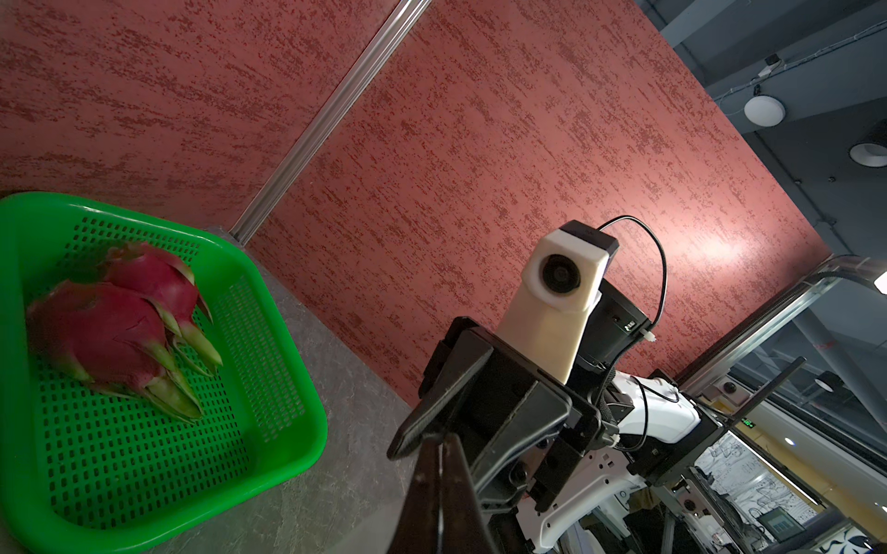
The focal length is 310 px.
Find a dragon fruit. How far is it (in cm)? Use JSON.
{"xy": [94, 326], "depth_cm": 30.1}
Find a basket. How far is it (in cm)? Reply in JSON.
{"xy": [115, 476], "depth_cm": 30.2}
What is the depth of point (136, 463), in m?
0.32
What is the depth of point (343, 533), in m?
0.43
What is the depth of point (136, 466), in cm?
31.7
